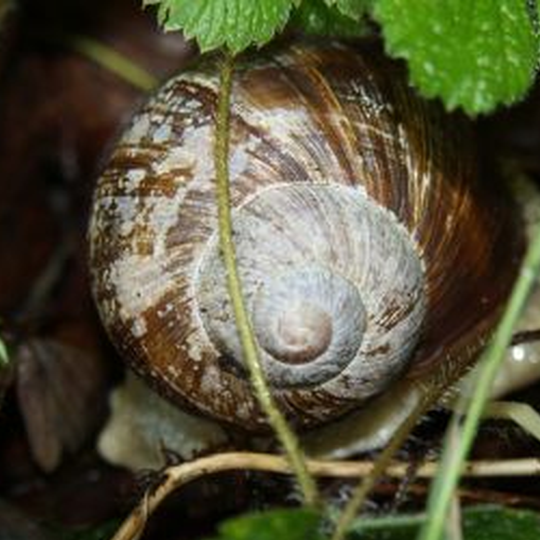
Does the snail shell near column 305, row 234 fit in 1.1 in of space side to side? no
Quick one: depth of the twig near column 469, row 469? It's about 6.5 in away.
